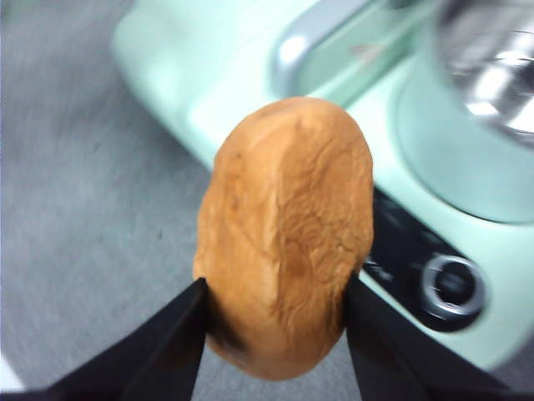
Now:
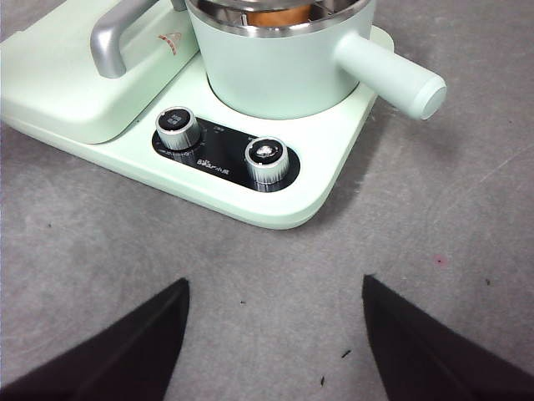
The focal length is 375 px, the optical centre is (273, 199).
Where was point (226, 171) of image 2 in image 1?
[388, 276]
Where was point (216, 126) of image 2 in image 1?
[387, 198]
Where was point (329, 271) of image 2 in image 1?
out of view
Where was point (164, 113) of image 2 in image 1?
hidden
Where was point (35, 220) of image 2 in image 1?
[147, 223]
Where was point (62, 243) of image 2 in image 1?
[172, 264]
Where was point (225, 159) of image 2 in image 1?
[390, 255]
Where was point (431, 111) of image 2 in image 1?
out of view
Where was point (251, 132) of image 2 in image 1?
[432, 223]
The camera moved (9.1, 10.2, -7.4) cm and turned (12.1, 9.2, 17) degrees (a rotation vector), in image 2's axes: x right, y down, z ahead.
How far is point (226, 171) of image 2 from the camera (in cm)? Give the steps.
Same point in image 1: (388, 276)
Lens distortion: small
Without the rotation = (388, 276) rotated by (-12.1, -9.2, -17) degrees = (359, 327)
Disparity in y = 327 - 171 = 156 px
Pixels from centre = 327 - 199 = 128 px
Depth = (focal length * move down - pixels from centre * move ahead) / disparity = (375 * 10.2 - 128 * (-7.4)) / 156 = (3825 - (-947.2)) / 156 = 4772.2 / 156 = 30.6 cm
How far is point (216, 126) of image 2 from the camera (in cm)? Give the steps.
Same point in image 1: (387, 198)
Lens distortion: small
Without the rotation = (387, 198) rotated by (-12.1, -9.2, -17) degrees = (332, 252)
Disparity in y = 252 - 126 = 126 px
Pixels from centre = 252 - 199 = 53 px
Depth = (focal length * move down - pixels from centre * move ahead) / disparity = (375 * 10.2 - 53 * (-7.4)) / 126 = (3825 - (-392.2)) / 126 = 4217.2 / 126 = 33.5 cm
